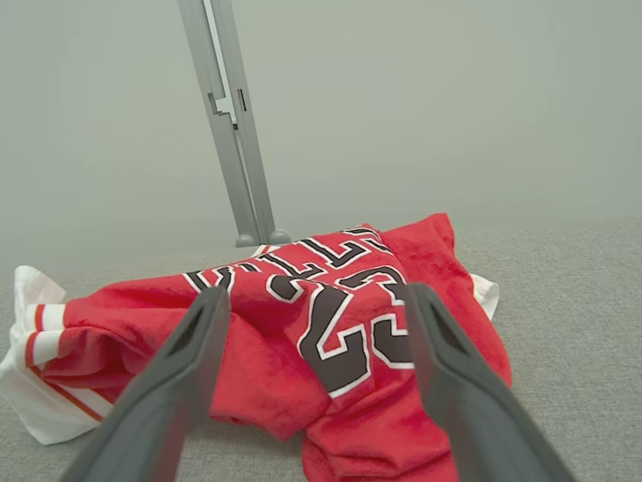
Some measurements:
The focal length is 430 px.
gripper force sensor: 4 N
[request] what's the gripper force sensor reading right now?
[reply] the gripper force sensor is reading 4 N.
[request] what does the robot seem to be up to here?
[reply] it looks like the gripper is reaching in to pick up or straighten out a crumpled piece of clothing.
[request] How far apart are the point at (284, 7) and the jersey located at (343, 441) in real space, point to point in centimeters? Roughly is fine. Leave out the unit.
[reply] 63
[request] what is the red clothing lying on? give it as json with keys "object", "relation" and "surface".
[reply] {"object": "red clothing", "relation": "on", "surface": "grey fabric-like surface"}
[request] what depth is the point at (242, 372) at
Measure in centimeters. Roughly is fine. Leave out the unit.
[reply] 23
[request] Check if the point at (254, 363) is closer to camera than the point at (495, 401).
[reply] no
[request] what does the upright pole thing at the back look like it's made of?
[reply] grey metal, probably aluminum
